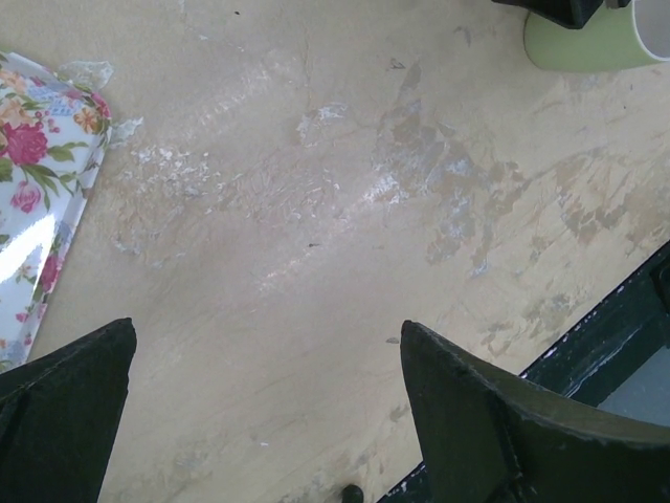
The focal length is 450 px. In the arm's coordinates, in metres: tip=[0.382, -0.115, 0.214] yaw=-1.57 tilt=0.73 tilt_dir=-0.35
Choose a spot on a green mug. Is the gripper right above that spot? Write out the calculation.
Green mug: at (644, 34)
Going straight down, the gripper lands at: (198, 244)
Error right in the image ≈ 0.317 m
Error up in the image ≈ 0.158 m
Image right, in the arm's axes = (cos(yaw), sin(yaw)) = (cos(-1.57), sin(-1.57)) = (0.001, -1.000)
Image up, in the arm's axes = (-sin(yaw), cos(yaw)) = (1.000, 0.001)
Move = error right · image right + error up · image up = 0.317 · (0.001, -1.000) + 0.158 · (1.000, 0.001) = (0.158, -0.317) m
New position = tip + move = (0.382, -0.115) + (0.158, -0.317) = (0.540, -0.432) m
Length of the move = √(0.158² + (-0.317)²) = 0.354 m
Lined up (within 0.02 m)? 0.354 ≥ 0.02, so no
